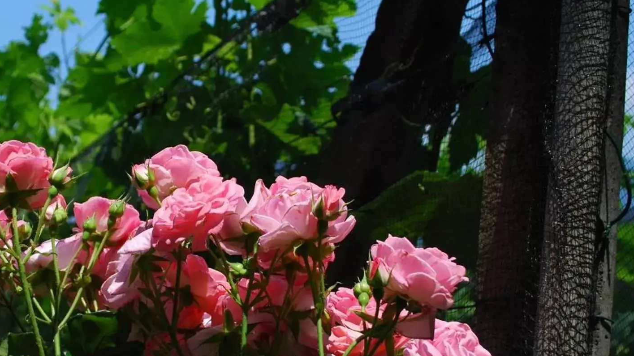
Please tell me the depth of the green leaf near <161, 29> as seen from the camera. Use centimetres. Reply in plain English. The camera sees the green leaf near <161, 29> at a depth of 141.6 centimeters.
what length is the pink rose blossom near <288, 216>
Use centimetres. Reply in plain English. The object referred to as the pink rose blossom near <288, 216> is roughly 6.7 centimeters long.
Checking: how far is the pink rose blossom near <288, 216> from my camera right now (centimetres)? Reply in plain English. From the look of it, the pink rose blossom near <288, 216> is 77.3 centimeters from the camera.
